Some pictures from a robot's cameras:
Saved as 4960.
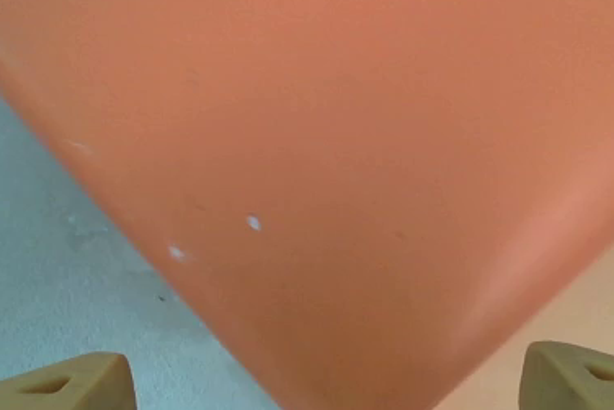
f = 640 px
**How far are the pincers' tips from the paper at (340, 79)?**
65 millimetres

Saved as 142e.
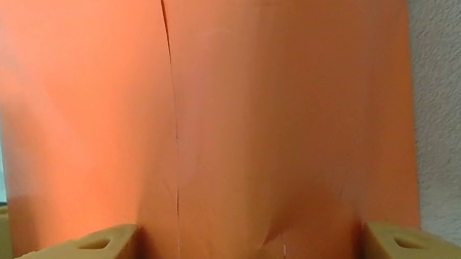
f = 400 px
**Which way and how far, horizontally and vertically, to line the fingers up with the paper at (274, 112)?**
3 millimetres right, then 39 millimetres up

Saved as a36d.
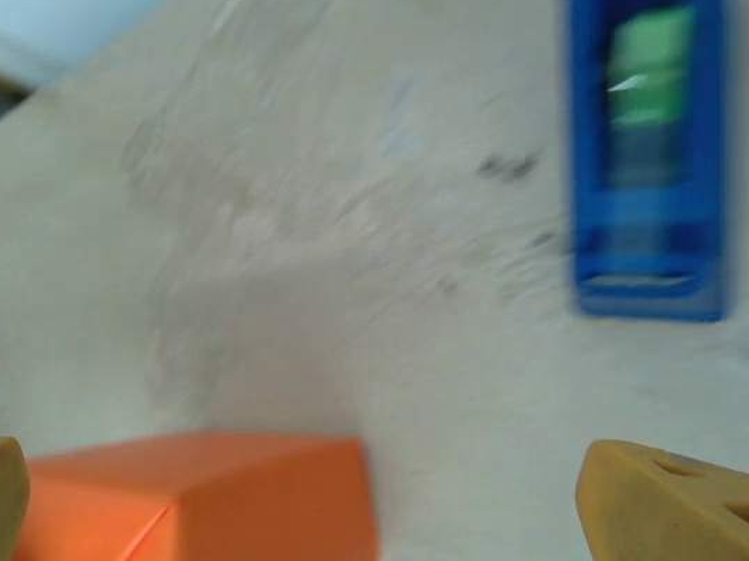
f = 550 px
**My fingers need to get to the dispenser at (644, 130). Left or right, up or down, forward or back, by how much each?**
134 millimetres right, then 23 millimetres up, then 150 millimetres forward

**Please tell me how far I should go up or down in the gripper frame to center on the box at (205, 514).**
113 millimetres down

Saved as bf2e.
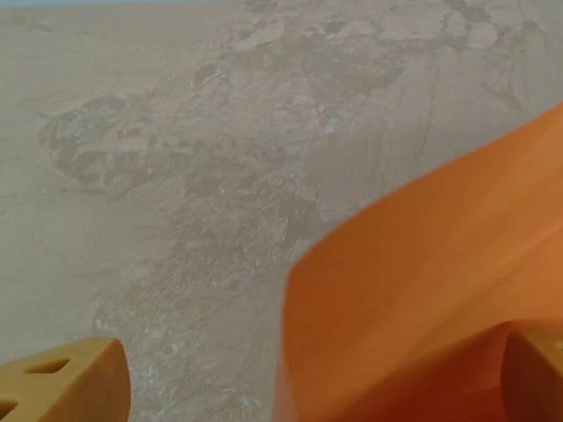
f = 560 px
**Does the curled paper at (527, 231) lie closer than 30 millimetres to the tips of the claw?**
no

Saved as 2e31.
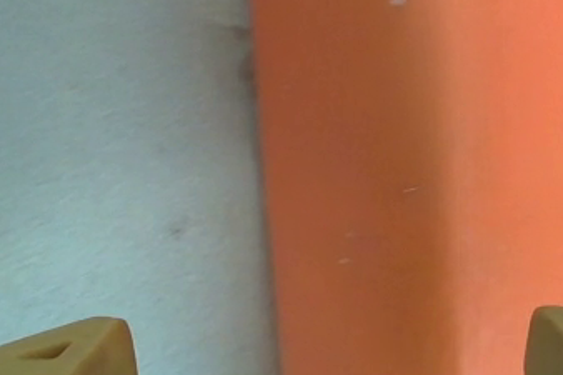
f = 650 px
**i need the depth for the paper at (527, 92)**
128 millimetres

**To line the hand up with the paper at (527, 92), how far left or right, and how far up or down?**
40 millimetres right, then 18 millimetres up

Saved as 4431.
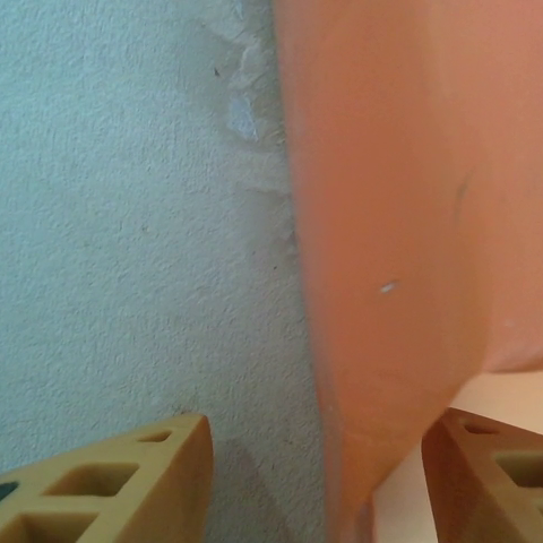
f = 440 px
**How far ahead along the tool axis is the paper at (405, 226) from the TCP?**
35 millimetres

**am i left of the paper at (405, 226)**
yes

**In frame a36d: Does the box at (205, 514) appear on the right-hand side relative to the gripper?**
no

